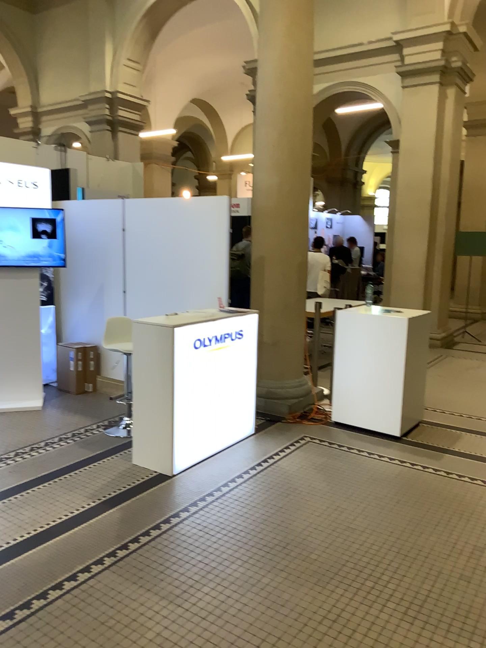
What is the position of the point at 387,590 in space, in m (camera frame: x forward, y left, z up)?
(2.44, -0.65, -1.21)

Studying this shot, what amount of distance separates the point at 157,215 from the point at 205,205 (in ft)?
1.85

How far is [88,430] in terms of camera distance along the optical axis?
4434 millimetres

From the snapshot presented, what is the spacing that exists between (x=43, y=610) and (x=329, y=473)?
201 cm

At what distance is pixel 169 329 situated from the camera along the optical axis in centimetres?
350

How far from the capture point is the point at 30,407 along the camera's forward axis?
498cm

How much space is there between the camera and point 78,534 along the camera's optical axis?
9.27ft

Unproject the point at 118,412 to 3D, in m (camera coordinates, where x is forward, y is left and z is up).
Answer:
(4.80, 1.11, -0.81)

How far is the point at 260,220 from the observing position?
484 centimetres

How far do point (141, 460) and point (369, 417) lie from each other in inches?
74.9

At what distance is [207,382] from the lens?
12.6ft

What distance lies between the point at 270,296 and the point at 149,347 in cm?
168

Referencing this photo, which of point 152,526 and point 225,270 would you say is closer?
point 152,526

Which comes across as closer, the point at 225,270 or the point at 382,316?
the point at 382,316

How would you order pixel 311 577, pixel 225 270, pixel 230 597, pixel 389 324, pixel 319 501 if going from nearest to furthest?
pixel 230 597 < pixel 311 577 < pixel 319 501 < pixel 389 324 < pixel 225 270

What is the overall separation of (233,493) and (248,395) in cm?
109

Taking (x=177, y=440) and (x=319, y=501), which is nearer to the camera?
(x=319, y=501)

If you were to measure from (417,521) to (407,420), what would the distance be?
1487 millimetres

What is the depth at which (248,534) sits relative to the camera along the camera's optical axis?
2.88 meters

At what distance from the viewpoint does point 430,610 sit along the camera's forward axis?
2.31m

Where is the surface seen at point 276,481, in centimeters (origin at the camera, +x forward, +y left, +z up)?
(354, -21, -104)

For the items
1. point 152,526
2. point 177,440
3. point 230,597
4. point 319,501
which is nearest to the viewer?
point 230,597

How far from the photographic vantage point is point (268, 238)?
4844 mm
